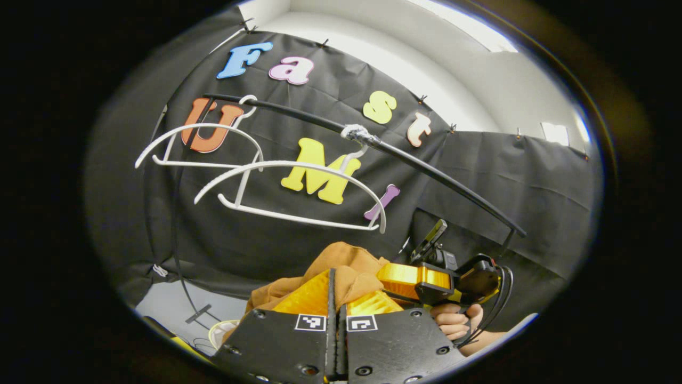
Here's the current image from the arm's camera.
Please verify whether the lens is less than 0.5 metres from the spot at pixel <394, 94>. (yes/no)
no
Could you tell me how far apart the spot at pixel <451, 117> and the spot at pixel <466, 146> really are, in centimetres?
35.8 centimetres
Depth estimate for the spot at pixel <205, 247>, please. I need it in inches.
27.4 inches
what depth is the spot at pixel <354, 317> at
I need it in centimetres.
6.1 centimetres
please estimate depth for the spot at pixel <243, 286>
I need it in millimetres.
851 millimetres
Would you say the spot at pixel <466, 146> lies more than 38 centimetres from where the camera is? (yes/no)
yes
